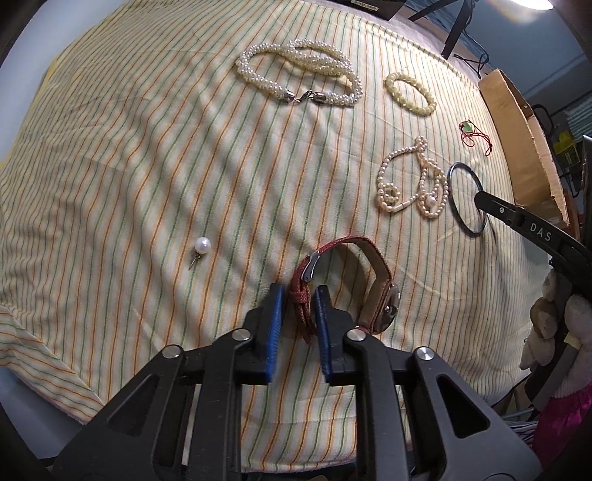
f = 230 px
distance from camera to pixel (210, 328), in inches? 4.3 in
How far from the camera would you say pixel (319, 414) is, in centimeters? 11.1 cm
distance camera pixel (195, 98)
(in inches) 5.0 in
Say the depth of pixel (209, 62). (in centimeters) 13.3 cm
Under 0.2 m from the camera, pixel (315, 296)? yes
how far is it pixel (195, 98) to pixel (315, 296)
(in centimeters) 14.7 cm
